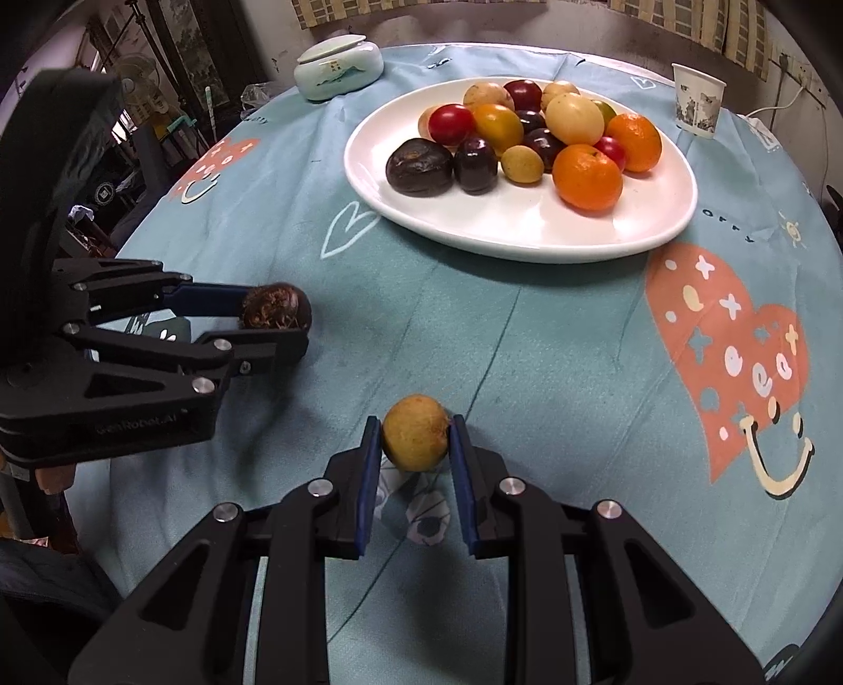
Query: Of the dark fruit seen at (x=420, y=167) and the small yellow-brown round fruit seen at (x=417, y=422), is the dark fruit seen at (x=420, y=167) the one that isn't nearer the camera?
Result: yes
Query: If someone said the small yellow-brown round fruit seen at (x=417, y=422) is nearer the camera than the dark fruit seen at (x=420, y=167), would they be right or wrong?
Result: right
